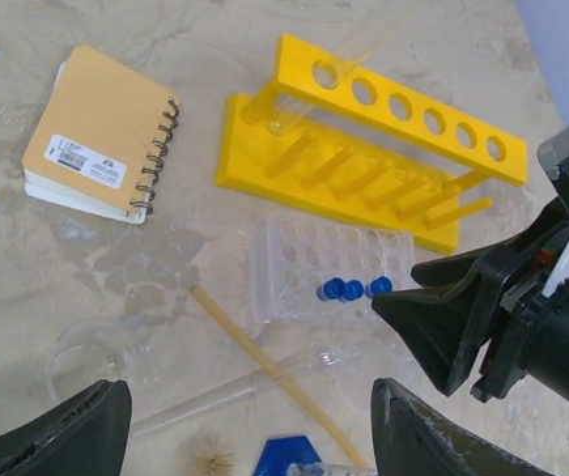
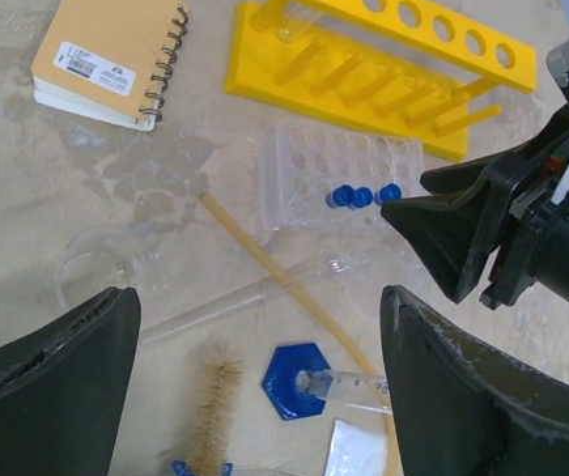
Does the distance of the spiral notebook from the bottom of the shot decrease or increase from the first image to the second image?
increase

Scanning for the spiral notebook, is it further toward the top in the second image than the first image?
yes

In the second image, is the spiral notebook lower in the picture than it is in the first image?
no

